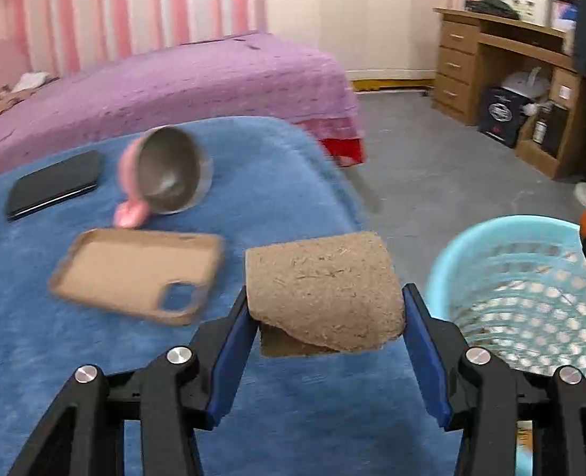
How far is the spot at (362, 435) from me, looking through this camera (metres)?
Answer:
approximately 0.135 metres
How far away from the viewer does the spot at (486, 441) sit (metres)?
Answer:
approximately 0.046 metres
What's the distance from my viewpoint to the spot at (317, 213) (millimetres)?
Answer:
approximately 274 millimetres
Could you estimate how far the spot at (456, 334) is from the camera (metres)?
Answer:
approximately 0.083 metres
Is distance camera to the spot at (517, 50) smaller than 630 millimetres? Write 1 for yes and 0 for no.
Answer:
0
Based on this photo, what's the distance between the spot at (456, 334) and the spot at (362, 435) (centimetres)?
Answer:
approximately 8.6 centimetres
